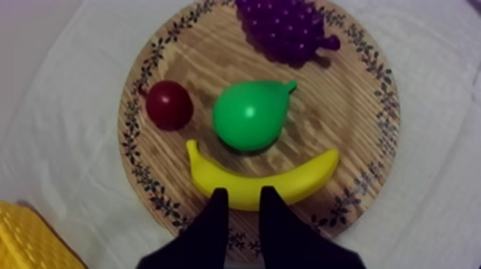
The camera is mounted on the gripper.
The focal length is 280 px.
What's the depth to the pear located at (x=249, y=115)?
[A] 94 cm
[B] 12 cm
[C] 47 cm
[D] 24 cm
[D] 24 cm
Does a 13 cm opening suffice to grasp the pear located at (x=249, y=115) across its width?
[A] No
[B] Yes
[B] Yes
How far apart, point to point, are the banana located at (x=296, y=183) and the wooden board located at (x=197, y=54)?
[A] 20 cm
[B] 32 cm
[A] 20 cm
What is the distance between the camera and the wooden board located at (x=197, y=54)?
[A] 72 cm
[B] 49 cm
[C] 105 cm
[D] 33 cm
[D] 33 cm
